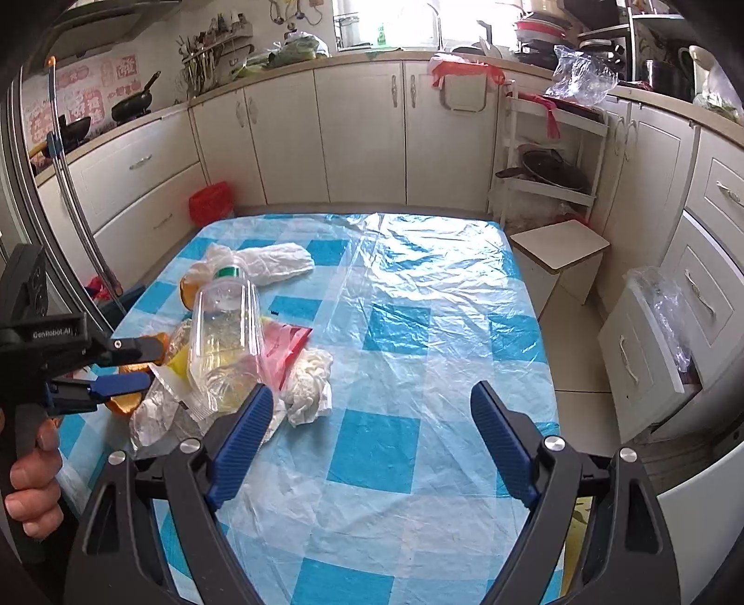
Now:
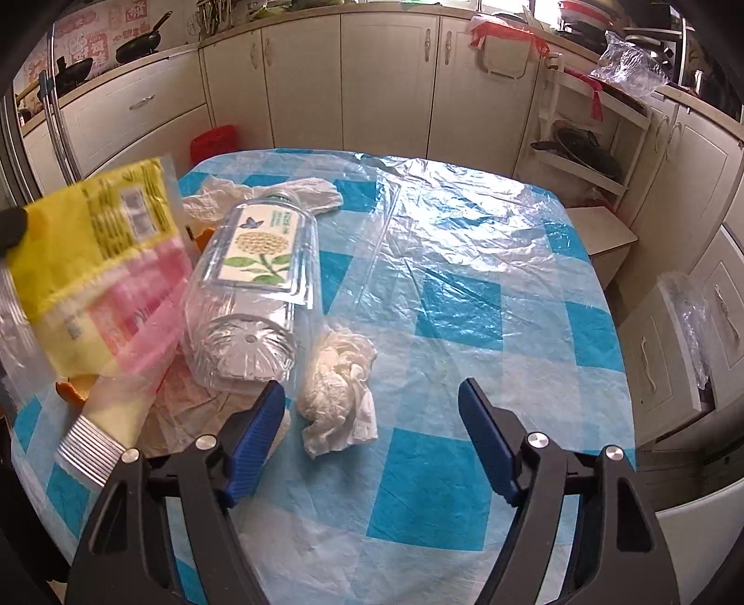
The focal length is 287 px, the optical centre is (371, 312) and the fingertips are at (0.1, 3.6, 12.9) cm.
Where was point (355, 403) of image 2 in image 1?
[319, 390]
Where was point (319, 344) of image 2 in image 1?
[297, 358]
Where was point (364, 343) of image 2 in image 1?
[324, 354]
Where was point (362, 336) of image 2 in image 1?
[323, 351]
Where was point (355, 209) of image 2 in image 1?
[325, 264]
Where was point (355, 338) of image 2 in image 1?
[318, 352]
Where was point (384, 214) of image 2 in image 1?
[346, 266]
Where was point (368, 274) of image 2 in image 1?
[332, 311]
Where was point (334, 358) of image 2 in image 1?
[305, 365]
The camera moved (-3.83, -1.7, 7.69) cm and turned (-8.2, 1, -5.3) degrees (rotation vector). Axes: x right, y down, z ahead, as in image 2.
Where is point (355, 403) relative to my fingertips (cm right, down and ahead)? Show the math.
Same point in image 1: (319, 390)
Lens distortion: small
Without the rotation = (319, 390) rotated by (8.2, -1, 5.3) degrees = (310, 342)
Disparity in y = 342 - 403 = -61 px
Pixels from centre = 342 - 312 = 30 px
Depth = (focal length × move down - pixels from centre × move ahead) / disparity = (287 × (-1.7) - 30 × 7.69) / (-61) = (-487.9 - 230.7) / (-61) = -718.6 / (-61) = 11.8 cm
Right of the camera ≈ -0.7 cm
Down from the camera ≈ 3.9 cm
Offset = (right, down, depth) - fingertips = (-0.7, 3.9, 11.8) - (0.1, 3.6, 12.9) = (-0.8, 0.3, -1.1) cm
Between the fingers? yes
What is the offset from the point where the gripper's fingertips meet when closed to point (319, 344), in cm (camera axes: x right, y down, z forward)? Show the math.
Same point in image 1: (297, 358)
Lens distortion: small
Without the rotation = (297, 358) rotated by (8.2, -1, 5.3) degrees = (290, 310)
Disparity in y = 310 - 344 = -34 px
Pixels from centre = 310 - 312 = -2 px
Depth = (focal length × move down - pixels from centre × move ahead) / disparity = (287 × (-1.7) - (-2) × 7.69) / (-34) = (-487.9 - (-15.38)) / (-34) = -472.52 / (-34) = 13.9 cm
Right of the camera = (x - centre x) × depth / focal length = (319 - 371) × 13.9 / 287 = -2.5 cm
Down from the camera = (y - centre y) × depth / focal length = (344 - 312) × 13.9 / 287 = 1.5 cm
Offset = (right, down, depth) - fingertips = (-2.5, 1.5, 13.9) - (0.1, 3.6, 12.9) = (-2.6, -2.1, 1.0) cm
Between the fingers? maybe
